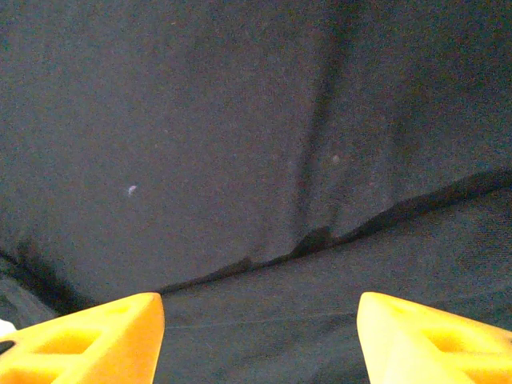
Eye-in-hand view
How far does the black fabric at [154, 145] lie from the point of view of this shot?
0.212 metres.
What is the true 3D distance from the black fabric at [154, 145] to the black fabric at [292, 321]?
0.150 metres.
